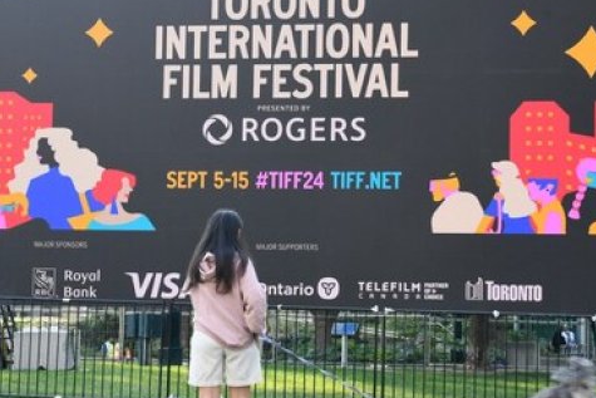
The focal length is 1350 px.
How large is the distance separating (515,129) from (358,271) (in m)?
2.60

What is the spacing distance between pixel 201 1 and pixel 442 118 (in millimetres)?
3458

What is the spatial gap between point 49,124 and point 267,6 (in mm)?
3233

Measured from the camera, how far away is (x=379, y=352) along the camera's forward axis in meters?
15.6

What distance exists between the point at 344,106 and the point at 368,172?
0.89m

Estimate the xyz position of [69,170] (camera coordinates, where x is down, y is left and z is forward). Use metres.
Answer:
(-0.37, 2.96, 17.37)

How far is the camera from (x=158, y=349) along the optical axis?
16.4 metres

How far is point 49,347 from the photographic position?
17.7 meters

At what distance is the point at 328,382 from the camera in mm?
16006

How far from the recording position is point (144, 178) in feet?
56.6

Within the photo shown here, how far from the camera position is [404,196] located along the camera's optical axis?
54.9ft

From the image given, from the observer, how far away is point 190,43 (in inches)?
682

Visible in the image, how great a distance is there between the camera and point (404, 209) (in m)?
16.7

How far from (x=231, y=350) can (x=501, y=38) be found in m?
9.45

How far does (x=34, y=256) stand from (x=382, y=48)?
5202 millimetres

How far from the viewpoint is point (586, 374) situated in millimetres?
8835

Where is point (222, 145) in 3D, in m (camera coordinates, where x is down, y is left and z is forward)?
(-0.69, 0.96, 17.14)

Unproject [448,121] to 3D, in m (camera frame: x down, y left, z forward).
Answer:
(-0.97, -1.87, 16.79)
